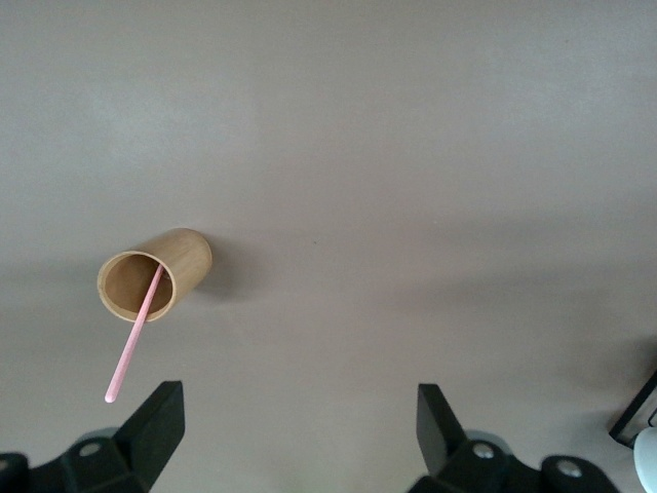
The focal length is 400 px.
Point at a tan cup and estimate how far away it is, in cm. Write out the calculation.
Pixel: (181, 251)
Edge pixels: (103, 302), (211, 253)
Apparent size = √((211 − 103)² + (302 − 253)²) = 119 px
Real size ≈ 13.8 cm
Depth = focal length × real size / apparent size = 400 × 13.8 / 119 = 46.4 cm
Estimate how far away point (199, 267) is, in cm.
48.5
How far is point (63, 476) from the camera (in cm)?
9.8
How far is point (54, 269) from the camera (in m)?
0.538
